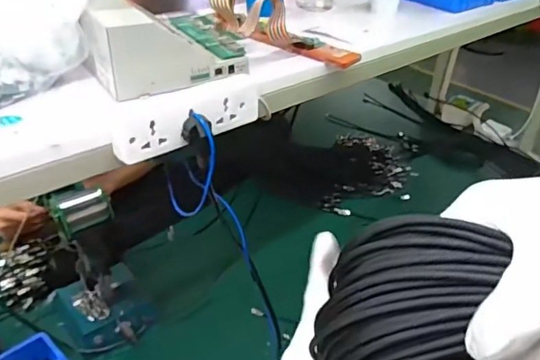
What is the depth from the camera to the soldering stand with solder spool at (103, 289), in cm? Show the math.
Edges: (54, 192), (115, 348)
Physical size across the view ≈ 28.2 cm
Apparent size = √((115 - 54)² + (348 - 192)²) = 168 px
Focal length ≈ 500 px
Distance from the camera = focal length × physical size / apparent size = 500 × 28.2 / 168 = 83.9 cm
